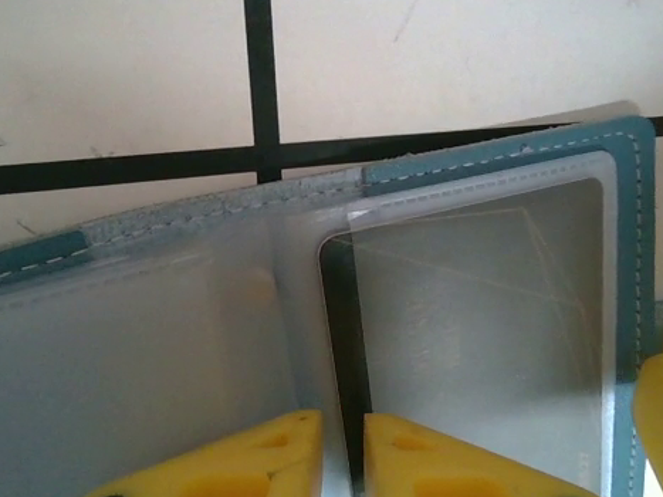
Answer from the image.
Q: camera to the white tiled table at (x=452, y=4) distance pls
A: 89mm
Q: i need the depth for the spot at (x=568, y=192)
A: 103mm
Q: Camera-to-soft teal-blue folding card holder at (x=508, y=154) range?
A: 98mm
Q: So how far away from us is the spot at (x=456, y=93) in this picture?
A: 93mm
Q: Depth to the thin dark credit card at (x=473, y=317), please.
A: 104mm
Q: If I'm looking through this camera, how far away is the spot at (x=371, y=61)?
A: 87mm
